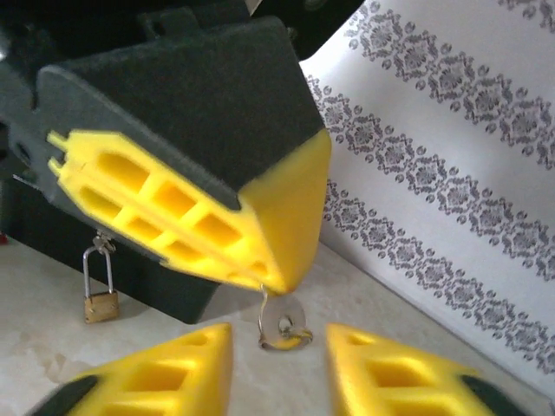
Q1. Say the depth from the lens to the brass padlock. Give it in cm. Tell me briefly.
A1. The brass padlock sits about 32.9 cm away.

